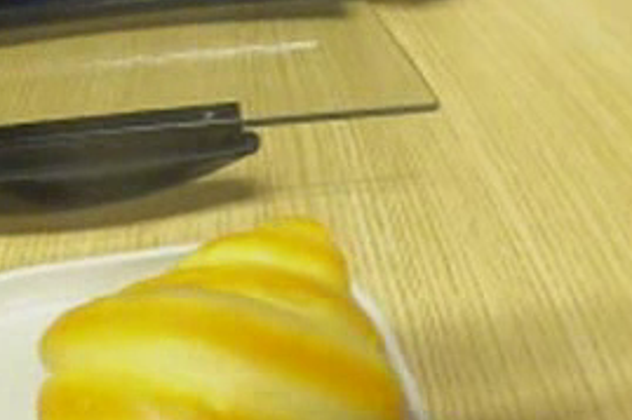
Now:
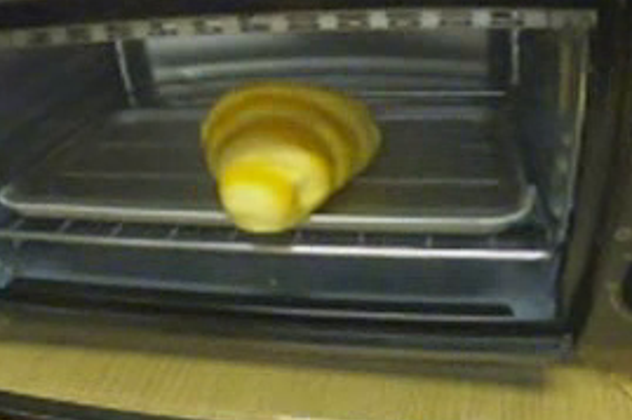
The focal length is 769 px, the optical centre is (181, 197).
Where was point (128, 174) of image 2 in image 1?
out of view
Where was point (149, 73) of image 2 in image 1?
out of view
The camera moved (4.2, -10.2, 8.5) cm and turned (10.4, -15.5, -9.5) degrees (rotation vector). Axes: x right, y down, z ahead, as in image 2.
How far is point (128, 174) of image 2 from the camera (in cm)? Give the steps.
In image 1: out of view, so can't triangulate
Depth by eye ≈ 36.8 cm
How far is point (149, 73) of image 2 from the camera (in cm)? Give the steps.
In image 1: out of view, so can't triangulate
Depth by eye ≈ 47.0 cm
